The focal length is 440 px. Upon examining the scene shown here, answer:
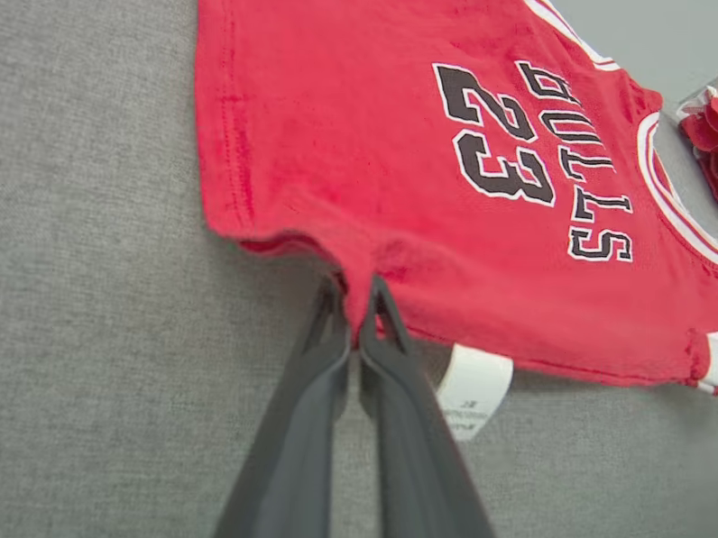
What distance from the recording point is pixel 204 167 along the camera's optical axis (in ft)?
0.560

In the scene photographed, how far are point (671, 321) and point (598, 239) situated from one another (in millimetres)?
78

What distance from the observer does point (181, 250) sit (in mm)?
159

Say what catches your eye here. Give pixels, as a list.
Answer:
- care label (474, 387)

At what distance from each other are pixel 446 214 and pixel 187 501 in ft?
0.576

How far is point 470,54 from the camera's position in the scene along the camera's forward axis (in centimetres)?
30.7

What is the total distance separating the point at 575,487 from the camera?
230 millimetres

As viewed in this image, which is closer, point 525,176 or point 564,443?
point 564,443

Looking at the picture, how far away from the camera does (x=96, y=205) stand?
14.8 cm

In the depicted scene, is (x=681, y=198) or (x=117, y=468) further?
(x=681, y=198)

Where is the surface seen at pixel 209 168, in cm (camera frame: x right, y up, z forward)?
(-5.9, 4.0, 17.1)

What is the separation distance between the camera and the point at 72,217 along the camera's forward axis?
143 millimetres

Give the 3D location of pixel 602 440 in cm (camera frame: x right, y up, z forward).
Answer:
(13.5, -9.5, 24.6)

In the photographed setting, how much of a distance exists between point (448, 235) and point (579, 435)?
12.9 cm

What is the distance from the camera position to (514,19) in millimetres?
334

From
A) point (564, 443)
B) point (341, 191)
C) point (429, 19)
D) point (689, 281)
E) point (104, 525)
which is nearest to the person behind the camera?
point (104, 525)

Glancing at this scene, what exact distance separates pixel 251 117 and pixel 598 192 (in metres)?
0.256

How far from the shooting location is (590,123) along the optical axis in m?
0.350
